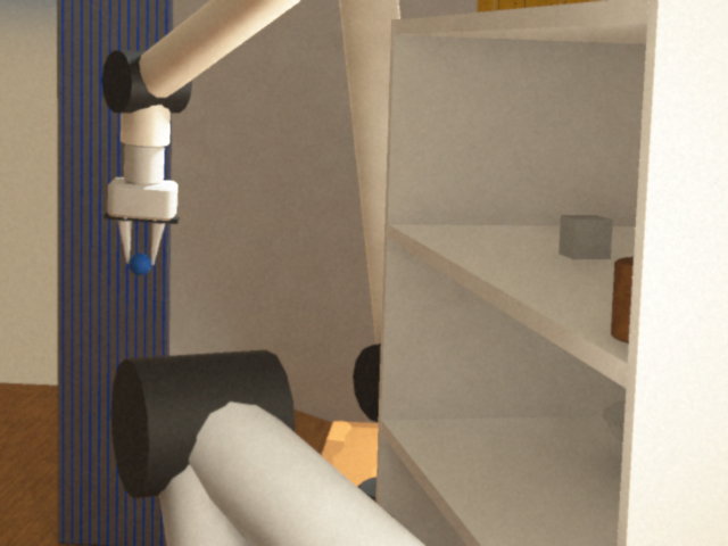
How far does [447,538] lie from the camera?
3.660ft

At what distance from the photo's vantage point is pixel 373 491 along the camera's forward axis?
1.332 meters

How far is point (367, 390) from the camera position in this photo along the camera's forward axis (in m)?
1.321

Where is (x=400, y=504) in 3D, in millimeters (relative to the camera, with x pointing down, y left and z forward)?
(178, -28, 1104)

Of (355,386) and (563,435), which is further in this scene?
(355,386)

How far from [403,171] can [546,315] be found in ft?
1.249

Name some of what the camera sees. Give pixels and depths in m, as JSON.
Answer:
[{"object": "cube", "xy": [585, 237], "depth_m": 0.906}]

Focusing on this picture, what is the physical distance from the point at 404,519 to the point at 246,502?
522 millimetres

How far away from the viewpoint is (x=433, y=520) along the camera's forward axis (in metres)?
1.111

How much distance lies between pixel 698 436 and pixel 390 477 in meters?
0.529

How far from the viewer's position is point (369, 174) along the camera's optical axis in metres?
1.318

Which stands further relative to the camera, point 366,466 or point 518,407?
point 366,466

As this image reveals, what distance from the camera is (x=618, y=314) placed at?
0.641 meters

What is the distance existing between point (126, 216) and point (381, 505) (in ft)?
2.293

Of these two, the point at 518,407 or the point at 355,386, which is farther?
the point at 355,386

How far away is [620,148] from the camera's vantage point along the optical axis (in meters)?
1.094

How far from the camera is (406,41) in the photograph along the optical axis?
3.447 ft

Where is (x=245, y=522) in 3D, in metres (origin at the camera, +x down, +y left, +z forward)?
(0.104, 0.050, 0.601)
